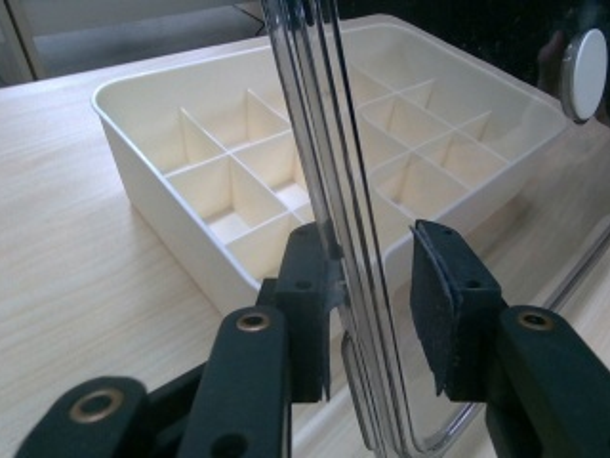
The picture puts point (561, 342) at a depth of 2.5in.
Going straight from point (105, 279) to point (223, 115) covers 5.9in.
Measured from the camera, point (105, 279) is 10.0in away.
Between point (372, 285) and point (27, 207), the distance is 11.1in.
